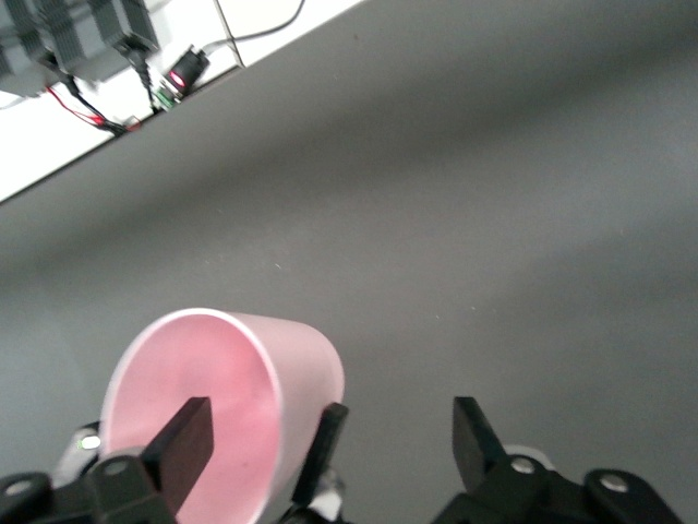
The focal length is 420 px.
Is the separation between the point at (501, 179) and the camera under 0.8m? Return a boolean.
True
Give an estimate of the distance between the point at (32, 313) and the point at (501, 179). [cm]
Approximately 71.9cm.
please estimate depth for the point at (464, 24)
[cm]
It's 45.3cm away.
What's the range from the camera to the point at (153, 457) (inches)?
Depth: 4.6in.
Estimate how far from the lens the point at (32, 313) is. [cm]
That's 66.0cm.
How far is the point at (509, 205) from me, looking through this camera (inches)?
Its depth is about 18.2in.
